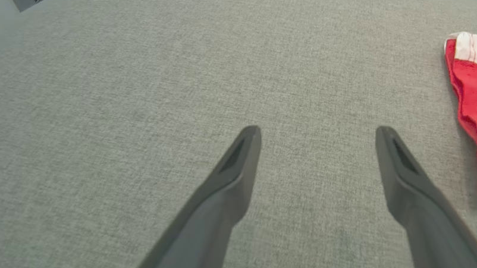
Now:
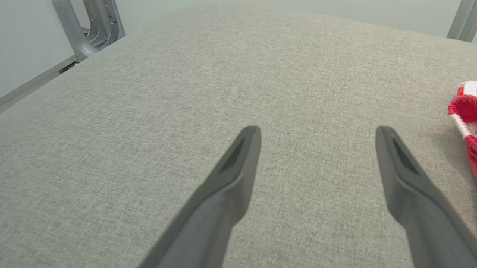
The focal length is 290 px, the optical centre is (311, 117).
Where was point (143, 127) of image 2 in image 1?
[64, 90]
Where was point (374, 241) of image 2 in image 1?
[336, 214]
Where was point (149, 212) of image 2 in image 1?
[64, 191]
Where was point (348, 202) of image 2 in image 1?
[307, 170]
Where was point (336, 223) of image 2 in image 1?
[293, 195]
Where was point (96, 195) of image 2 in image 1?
[1, 173]
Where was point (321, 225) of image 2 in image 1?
[274, 198]
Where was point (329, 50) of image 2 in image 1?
out of view
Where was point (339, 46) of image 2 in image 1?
out of view
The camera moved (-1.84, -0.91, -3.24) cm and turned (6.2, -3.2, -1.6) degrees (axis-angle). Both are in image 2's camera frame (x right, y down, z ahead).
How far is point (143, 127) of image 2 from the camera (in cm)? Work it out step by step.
Match in image 1: (64, 90)
Lens distortion: too large to triangulate
Depth by eye ~ 22.6 cm
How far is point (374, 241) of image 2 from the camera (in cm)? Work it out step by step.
Match in image 1: (336, 214)
Lens distortion: small
With the camera's turn undone = (336, 214) rotated by (-6.2, 3.2, 1.6) degrees = (351, 252)
Parallax in x = 351 - 374 = -23 px
Pixels from centre = 351 - 311 = 40 px
Depth = (focal length * move right - pixels from centre * move ahead) / parallax = (290 * (-1.84) - 40 * (-3.24)) / (-23) = (-533.6 - (-129.6)) / (-23) = -404 / (-23) = 17.6 cm
